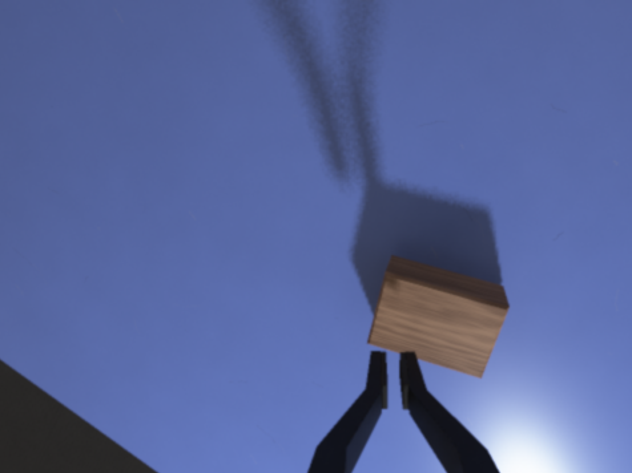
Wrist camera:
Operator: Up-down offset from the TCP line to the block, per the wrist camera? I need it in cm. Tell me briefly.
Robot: Just 1.5 centimetres up.
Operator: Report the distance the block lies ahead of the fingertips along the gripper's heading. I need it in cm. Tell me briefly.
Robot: Roughly 1.7 centimetres.
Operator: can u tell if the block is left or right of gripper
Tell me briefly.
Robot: Right, judging by the image.
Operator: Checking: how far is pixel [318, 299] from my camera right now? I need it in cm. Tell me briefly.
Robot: Pixel [318, 299] sits about 22.8 centimetres away.
